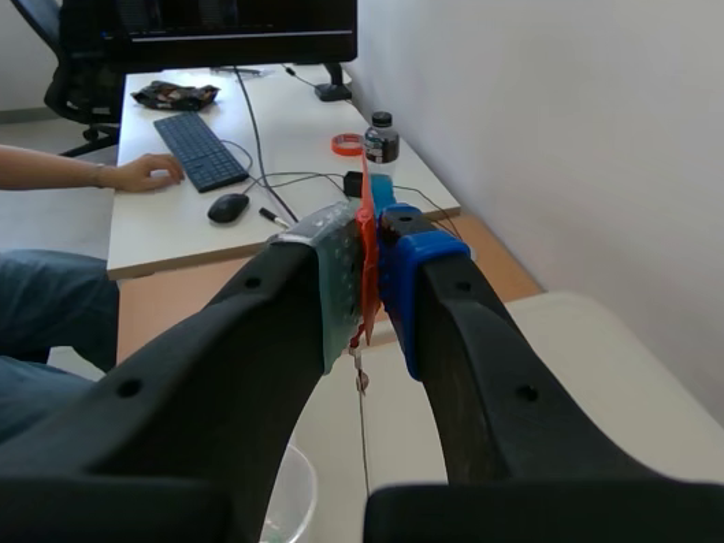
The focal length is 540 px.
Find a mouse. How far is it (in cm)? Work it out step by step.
Pixel: (227, 208)
Endpoints: (215, 221), (241, 195)
Size in pixels = √((241 − 215)² + (221 − 195)²) = 37 px
Real size ≈ 7.6 cm
Distance = focal length × real size ÷ size in pixels = 540 × 7.6 ÷ 37 = 110.9 cm
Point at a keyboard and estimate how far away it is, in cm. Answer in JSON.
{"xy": [212, 167], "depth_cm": 123.2}
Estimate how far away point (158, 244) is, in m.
1.007
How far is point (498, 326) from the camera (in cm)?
8.0
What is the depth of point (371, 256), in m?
0.124
